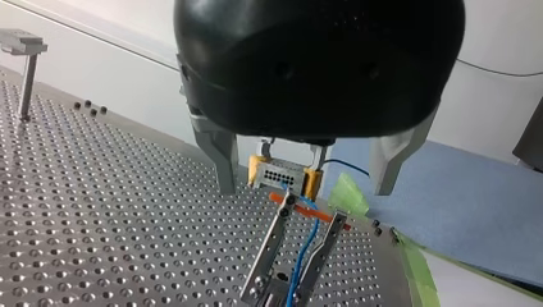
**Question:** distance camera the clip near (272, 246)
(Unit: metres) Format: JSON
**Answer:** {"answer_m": 0.183}

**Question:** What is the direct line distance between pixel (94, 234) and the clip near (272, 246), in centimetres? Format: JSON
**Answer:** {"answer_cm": 24.5}

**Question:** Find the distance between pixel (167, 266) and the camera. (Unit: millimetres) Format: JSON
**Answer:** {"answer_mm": 360}

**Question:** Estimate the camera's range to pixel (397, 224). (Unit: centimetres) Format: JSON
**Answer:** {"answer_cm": 71.7}

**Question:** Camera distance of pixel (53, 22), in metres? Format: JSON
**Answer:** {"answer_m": 1.129}

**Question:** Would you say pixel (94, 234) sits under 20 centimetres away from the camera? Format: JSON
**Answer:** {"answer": false}

